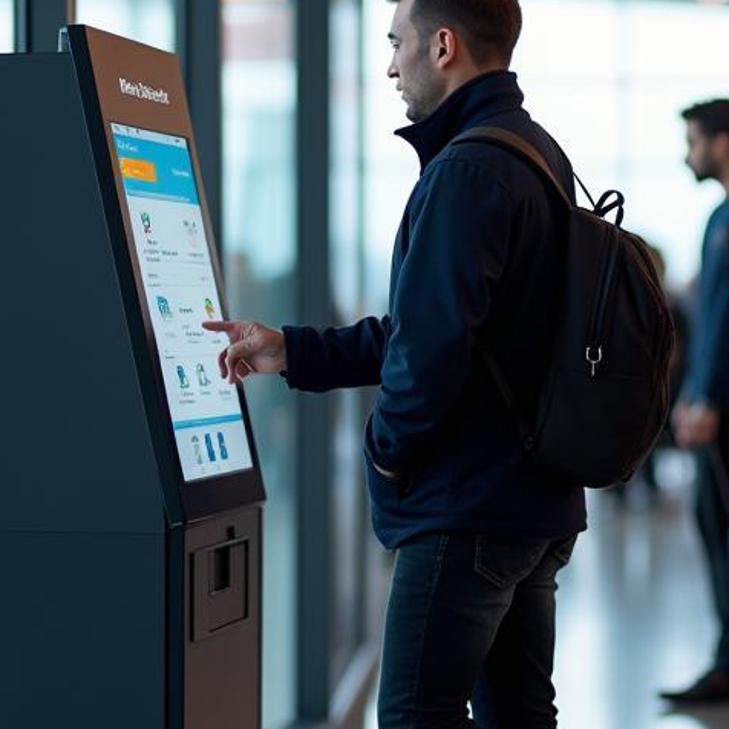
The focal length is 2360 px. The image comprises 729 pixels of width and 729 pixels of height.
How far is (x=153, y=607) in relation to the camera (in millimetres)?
3361

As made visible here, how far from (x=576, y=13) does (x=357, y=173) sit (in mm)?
16107

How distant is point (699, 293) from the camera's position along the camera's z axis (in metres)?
6.72

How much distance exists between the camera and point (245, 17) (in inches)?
249

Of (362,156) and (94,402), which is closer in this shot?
(94,402)

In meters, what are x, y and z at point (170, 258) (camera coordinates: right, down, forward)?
(-0.29, -0.16, 3.56)

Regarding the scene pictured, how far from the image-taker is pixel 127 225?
337 centimetres

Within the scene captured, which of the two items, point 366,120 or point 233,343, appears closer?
point 233,343

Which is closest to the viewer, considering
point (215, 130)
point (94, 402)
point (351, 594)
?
point (94, 402)

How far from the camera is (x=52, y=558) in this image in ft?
11.2

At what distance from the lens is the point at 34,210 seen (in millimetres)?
3408

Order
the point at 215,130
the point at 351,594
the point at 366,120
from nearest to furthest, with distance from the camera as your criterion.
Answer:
the point at 215,130
the point at 351,594
the point at 366,120

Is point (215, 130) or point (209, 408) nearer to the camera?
point (209, 408)

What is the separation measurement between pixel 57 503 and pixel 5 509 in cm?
8

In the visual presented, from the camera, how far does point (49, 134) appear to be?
3402 mm

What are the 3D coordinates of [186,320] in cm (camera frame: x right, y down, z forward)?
(-27, -7, 356)

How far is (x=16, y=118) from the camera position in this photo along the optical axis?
3422mm

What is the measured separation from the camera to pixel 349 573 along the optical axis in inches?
318

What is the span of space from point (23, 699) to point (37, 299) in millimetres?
582

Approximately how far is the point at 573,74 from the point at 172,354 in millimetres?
21251

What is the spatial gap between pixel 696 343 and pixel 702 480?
407mm

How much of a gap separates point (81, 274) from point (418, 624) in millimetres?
707

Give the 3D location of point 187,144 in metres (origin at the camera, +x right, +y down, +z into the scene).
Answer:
(-0.28, -0.35, 3.76)
